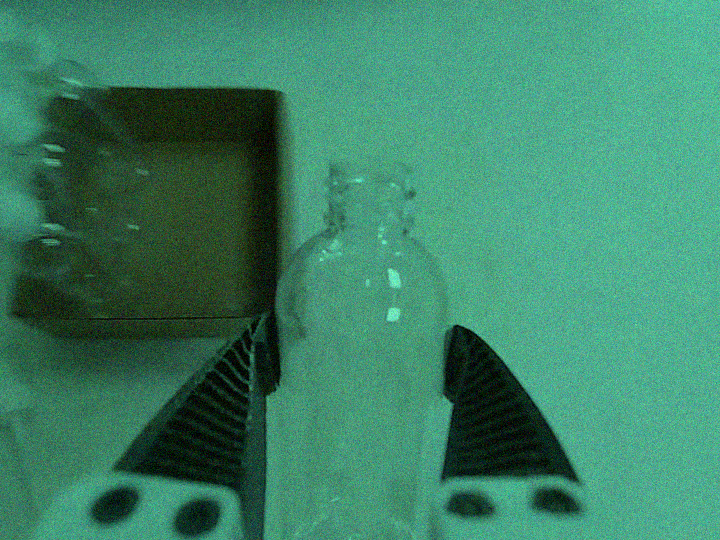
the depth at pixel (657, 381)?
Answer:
33.9 centimeters.
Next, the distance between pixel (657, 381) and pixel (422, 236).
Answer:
18.6 centimeters.
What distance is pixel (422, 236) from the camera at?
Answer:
37.5 centimeters.
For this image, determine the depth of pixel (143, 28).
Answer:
43.6 centimeters.
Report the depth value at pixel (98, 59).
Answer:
42.1 centimeters.
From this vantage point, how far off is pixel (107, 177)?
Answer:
37.3 centimeters.
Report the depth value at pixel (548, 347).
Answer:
34.6 centimeters.
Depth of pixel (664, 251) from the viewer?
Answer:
38.0 centimeters.
